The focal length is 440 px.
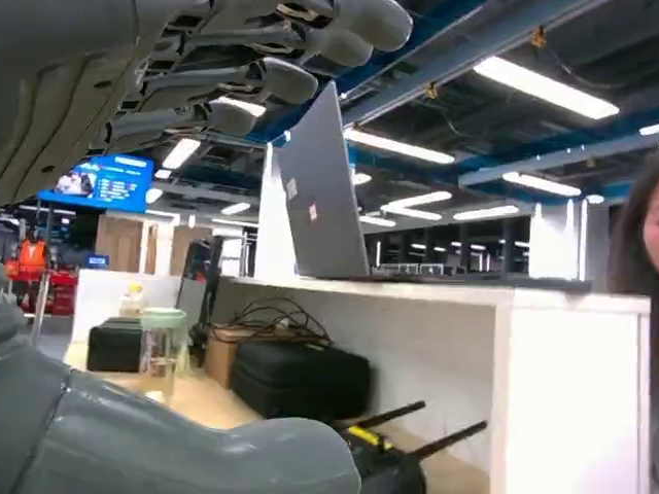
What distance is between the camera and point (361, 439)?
0.491 metres

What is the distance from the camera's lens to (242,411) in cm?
78.2

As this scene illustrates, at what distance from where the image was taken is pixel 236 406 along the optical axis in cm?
81.6

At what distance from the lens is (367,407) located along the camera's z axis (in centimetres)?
76.4
